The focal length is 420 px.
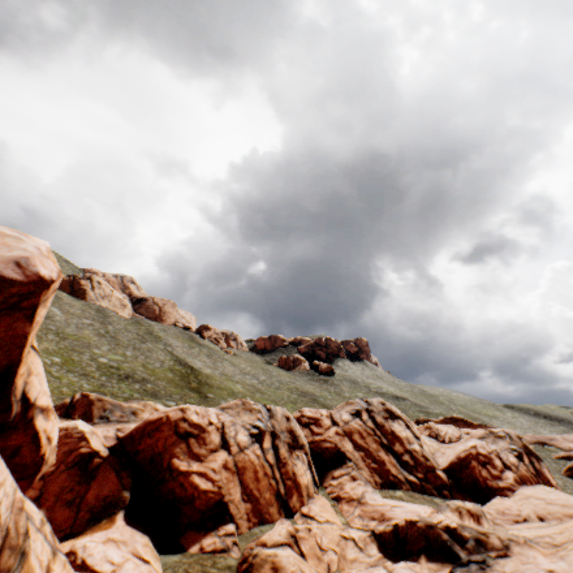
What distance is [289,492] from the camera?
3189 centimetres

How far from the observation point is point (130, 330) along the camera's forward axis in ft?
252

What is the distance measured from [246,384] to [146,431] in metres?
39.7

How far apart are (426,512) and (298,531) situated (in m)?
9.60

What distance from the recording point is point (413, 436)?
45.2 meters

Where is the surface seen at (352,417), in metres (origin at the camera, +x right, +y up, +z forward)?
(7.22, -13.52, 44.64)

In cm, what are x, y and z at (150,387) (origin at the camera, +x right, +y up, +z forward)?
(-1598, -1196, 5465)

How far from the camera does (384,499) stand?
114ft

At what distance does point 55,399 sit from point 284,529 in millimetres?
27128

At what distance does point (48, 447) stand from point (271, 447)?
19.6 meters

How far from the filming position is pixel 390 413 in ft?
156

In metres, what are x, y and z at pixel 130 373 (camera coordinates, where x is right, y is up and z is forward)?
(-19.18, -10.67, 57.26)

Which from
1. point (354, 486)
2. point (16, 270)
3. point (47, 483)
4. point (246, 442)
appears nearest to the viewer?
point (16, 270)

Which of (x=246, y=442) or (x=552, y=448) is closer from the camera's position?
(x=246, y=442)

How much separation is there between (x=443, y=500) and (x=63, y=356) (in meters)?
46.1

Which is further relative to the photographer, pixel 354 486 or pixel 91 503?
pixel 354 486

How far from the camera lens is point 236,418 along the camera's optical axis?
112ft

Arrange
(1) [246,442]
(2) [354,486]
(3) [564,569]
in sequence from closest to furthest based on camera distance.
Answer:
(3) [564,569] < (1) [246,442] < (2) [354,486]

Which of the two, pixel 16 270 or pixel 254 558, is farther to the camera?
pixel 254 558

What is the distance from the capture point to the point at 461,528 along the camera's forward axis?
28.2 m

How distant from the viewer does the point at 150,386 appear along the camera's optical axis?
5507 cm

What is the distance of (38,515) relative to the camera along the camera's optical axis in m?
17.7

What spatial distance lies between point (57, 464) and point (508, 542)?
27.7m
